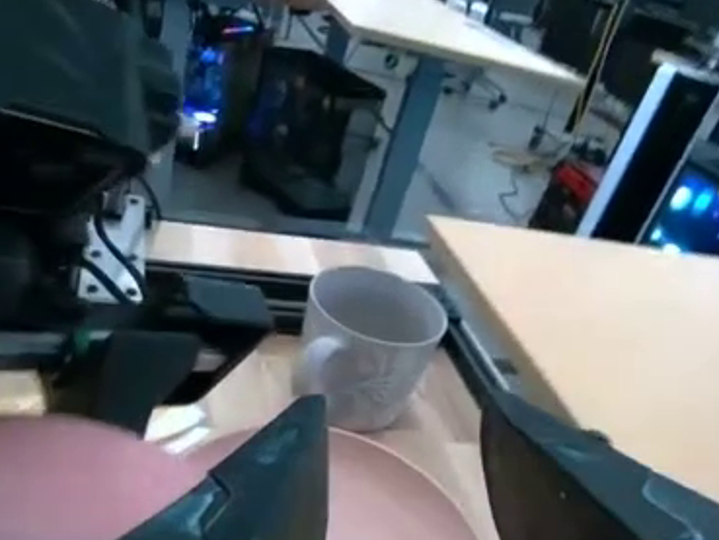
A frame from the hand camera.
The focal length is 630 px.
What's the approach-axis offset to the mug from the fingertips?
1) 57.3 in
2) 11.9 in
3) 26.1 in
2)
